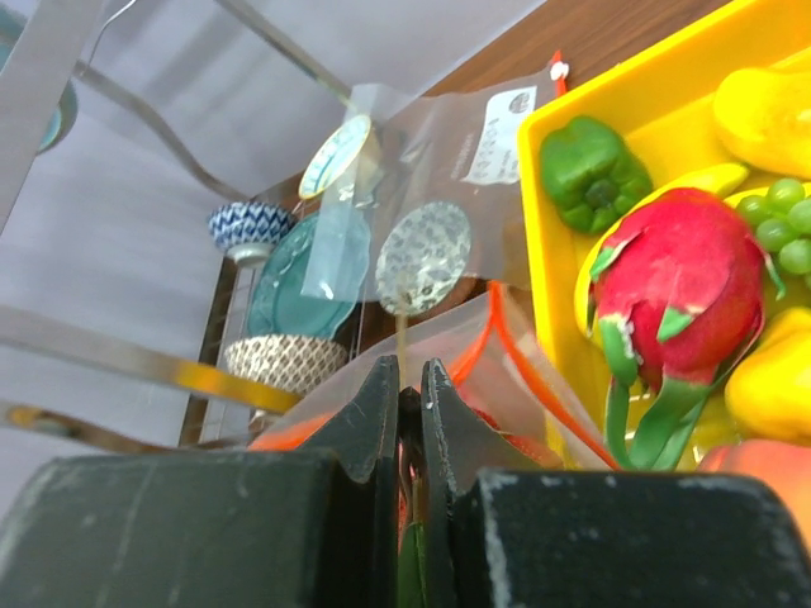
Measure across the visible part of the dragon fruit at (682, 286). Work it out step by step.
True size ≈ 13.3 cm
Endpoints: (607, 405), (731, 210)
Size in the image = √((731 − 607)² + (405 − 210)²) = 231 px
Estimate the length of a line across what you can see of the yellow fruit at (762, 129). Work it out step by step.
True size ≈ 6.3 cm
Endpoints: (762, 69), (762, 167)
Size in the image = 167 − 69 = 98 px
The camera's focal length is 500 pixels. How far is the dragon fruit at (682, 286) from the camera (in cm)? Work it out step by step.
Distance = focal length × true size ÷ size in the image = 500 × 13.3 ÷ 231 = 28.8 cm
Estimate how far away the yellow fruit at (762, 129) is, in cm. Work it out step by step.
Distance = focal length × true size ÷ size in the image = 500 × 6.3 ÷ 98 = 32.1 cm
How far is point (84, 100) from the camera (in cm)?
63.1
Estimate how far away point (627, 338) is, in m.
0.280
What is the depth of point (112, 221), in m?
0.648
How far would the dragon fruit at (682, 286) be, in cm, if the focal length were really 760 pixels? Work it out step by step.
Distance = focal length × true size ÷ size in the image = 760 × 13.3 ÷ 231 = 43.8 cm
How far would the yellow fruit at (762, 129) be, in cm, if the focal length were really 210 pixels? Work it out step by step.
Distance = focal length × true size ÷ size in the image = 210 × 6.3 ÷ 98 = 13.5 cm
